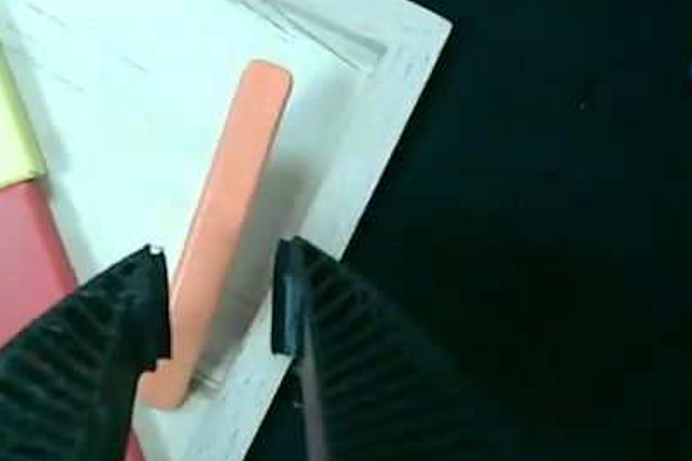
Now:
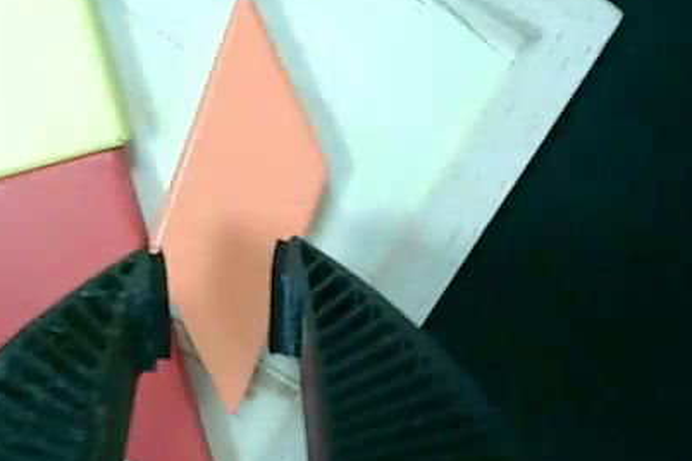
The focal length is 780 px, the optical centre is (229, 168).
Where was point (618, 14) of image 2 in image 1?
[449, 25]
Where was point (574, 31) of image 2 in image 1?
[413, 43]
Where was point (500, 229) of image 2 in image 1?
[376, 223]
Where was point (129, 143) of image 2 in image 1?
[44, 177]
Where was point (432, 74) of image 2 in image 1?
[300, 93]
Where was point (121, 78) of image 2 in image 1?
[32, 120]
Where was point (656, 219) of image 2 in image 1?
[512, 202]
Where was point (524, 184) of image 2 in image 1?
[392, 182]
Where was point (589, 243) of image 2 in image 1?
[456, 229]
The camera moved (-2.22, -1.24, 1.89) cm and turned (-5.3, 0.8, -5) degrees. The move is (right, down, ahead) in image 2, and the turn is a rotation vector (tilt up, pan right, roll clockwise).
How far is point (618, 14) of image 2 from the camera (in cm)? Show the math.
Match in image 1: (449, 25)
Lens distortion: small
With the camera's turn undone = (449, 25) rotated by (5.3, -0.8, 5) degrees = (457, -30)
Parallax in x = 457 − 618 = -161 px
Pixels from centre = 457 − 229 = 228 px
Depth = (focal length × move right − pixels from centre × move ahead) / parallax = (780 × (-2.22) − 228 × 1.89) / (-161) = (-1731.6 − 430.92) / (-161) = -2162.52 / (-161) = 13.4 cm
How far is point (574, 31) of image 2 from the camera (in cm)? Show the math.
Match in image 1: (413, 43)
Lens distortion: small
With the camera's turn undone = (413, 43) rotated by (5.3, -0.8, 5) degrees = (418, -15)
Parallax in x = 418 − 574 = -156 px
Pixels from centre = 418 − 229 = 189 px
Depth = (focal length × move right − pixels from centre × move ahead) / parallax = (780 × (-2.22) − 189 × 1.89) / (-156) = (-1731.6 − 357.21) / (-156) = -2088.81 / (-156) = 13.4 cm
